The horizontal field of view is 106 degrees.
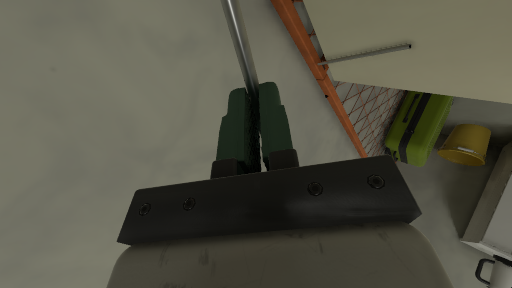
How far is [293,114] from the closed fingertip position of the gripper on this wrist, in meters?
0.484

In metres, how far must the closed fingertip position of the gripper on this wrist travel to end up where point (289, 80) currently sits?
0.441

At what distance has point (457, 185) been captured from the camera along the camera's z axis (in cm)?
170.6

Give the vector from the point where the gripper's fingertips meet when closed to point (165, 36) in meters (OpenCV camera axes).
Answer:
(-0.143, -0.144, 0.176)

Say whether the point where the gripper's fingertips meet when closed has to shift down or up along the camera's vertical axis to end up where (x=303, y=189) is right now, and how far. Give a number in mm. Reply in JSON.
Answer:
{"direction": "down", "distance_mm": 38}

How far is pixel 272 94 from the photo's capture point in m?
0.104

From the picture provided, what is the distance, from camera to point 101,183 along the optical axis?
31.0 cm

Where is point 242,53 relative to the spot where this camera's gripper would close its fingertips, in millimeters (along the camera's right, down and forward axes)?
(-9, -23, -28)

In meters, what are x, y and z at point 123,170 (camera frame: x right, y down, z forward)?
(-0.220, 0.044, 0.325)

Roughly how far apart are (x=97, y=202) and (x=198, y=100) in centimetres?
23.6

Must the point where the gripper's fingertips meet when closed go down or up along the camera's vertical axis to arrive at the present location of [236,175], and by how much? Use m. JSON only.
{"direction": "down", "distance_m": 0.035}

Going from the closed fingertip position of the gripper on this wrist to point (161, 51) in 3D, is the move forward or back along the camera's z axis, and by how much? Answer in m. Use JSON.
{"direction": "forward", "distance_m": 0.179}

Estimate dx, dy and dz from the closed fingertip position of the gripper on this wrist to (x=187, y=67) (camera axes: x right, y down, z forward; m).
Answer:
(-0.122, -0.110, 0.213)

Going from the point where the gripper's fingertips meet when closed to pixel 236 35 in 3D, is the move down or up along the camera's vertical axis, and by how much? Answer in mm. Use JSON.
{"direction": "up", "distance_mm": 29}

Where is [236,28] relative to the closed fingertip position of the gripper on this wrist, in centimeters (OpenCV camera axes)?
(-1.1, -3.1, -3.6)

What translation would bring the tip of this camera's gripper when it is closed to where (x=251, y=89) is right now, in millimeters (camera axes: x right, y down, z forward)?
(-5, -9, -14)

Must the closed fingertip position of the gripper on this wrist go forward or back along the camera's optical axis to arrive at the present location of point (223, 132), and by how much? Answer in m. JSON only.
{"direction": "back", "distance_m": 0.034}

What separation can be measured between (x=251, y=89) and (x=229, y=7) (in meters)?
0.041

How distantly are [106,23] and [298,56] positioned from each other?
1.378 feet

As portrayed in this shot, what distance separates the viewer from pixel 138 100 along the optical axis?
308 mm
